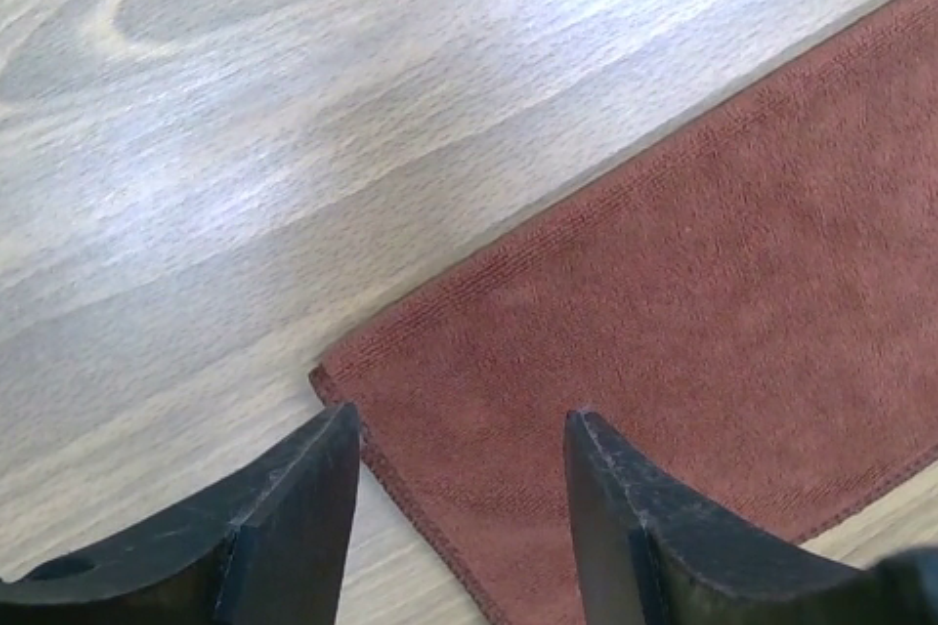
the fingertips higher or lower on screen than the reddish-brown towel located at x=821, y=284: Lower.
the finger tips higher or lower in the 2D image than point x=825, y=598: Higher.
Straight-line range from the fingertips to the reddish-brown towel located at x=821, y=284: 156mm.
